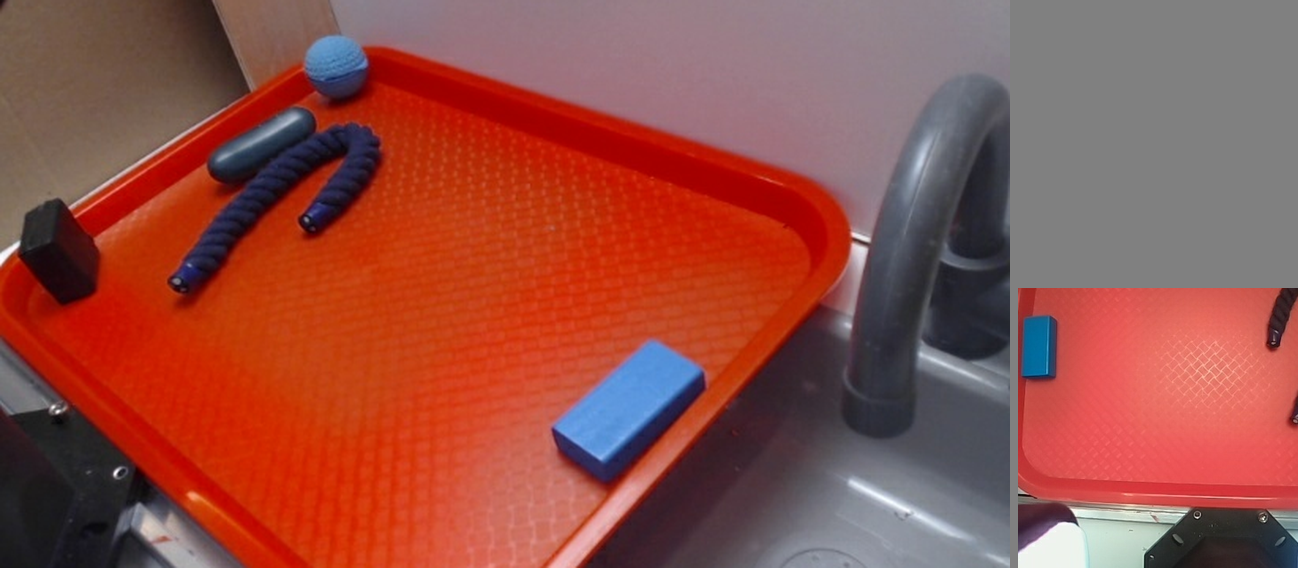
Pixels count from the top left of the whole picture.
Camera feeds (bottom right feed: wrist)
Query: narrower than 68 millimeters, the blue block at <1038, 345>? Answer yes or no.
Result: yes
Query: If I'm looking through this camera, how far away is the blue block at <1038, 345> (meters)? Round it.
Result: The blue block at <1038, 345> sits about 0.29 meters away.
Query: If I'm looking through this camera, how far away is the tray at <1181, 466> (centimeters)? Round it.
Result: Its depth is about 28 centimeters.
